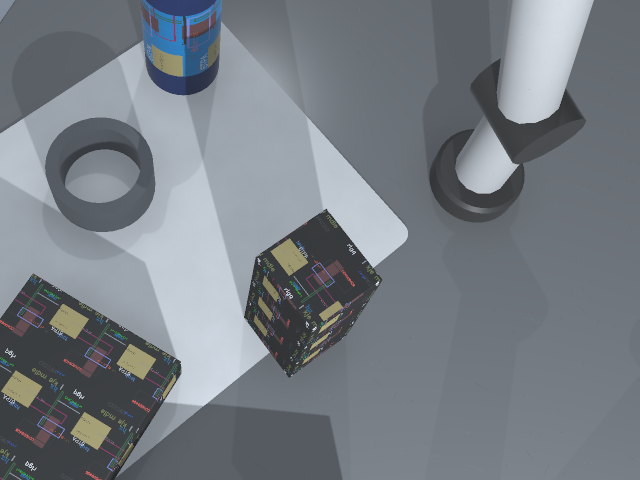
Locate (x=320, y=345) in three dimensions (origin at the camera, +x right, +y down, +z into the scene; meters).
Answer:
(0.000, 0.093, 0.842)

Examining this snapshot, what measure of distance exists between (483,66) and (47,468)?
0.61 m

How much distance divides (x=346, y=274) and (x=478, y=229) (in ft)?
0.92

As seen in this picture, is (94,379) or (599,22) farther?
(599,22)

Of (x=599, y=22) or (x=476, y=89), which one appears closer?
(x=476, y=89)

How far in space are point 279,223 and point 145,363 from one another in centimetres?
20.5

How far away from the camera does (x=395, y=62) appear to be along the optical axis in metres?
1.03

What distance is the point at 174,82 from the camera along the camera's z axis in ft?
3.14

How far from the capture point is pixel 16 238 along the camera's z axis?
91.2 cm

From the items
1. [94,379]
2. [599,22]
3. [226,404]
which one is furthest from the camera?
[599,22]

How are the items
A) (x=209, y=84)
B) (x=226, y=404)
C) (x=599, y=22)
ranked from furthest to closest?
(x=599, y=22) → (x=209, y=84) → (x=226, y=404)

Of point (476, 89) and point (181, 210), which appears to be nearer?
point (476, 89)

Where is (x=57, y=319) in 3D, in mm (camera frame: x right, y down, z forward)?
(-231, 70, 835)

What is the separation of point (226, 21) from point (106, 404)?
1.426 feet

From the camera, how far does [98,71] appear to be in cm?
98.0

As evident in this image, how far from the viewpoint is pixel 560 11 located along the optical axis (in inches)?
22.90

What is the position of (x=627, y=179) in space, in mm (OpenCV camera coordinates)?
(329, -65, 1017)

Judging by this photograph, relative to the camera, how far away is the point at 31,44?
982 millimetres

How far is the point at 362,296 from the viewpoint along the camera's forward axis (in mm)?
745

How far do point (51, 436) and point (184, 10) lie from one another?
0.38 m

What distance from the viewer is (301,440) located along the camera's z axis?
0.89 m

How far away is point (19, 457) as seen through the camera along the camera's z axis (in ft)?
2.60

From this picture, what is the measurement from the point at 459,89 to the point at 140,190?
0.37 metres
